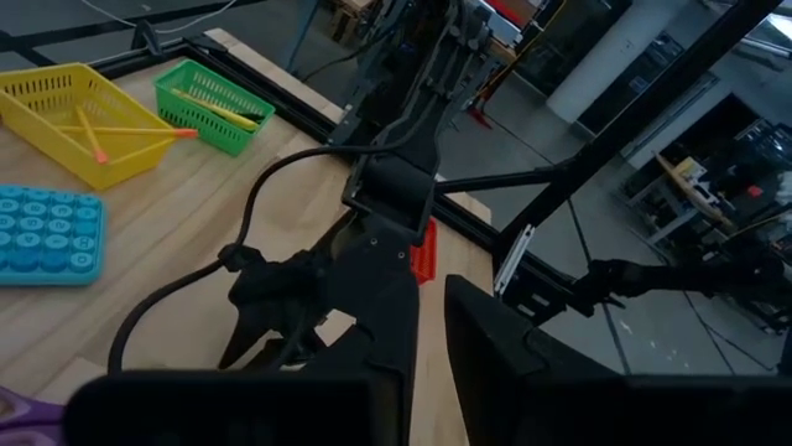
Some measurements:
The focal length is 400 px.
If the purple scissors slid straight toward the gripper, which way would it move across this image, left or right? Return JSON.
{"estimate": "right"}
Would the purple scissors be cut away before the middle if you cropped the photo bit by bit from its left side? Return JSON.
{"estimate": "yes"}
